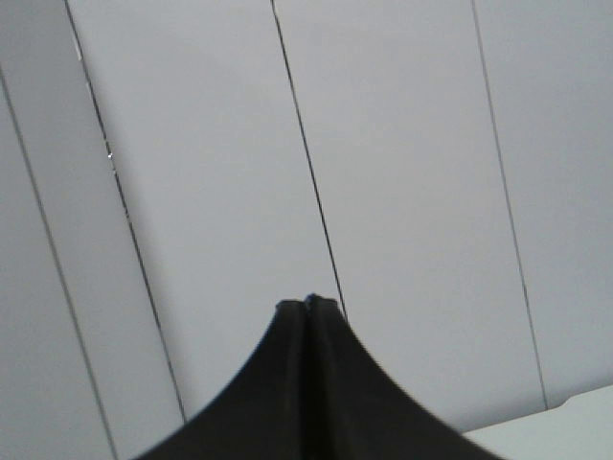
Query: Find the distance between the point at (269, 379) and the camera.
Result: 8.1 cm.
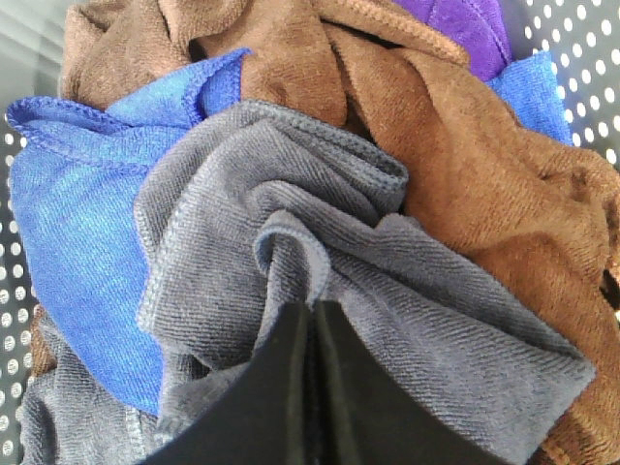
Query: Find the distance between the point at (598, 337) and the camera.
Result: 16.2 cm.
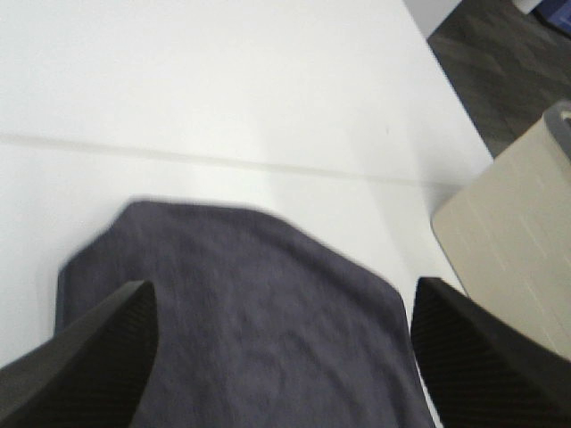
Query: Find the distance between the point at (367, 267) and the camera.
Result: 51.0 cm.
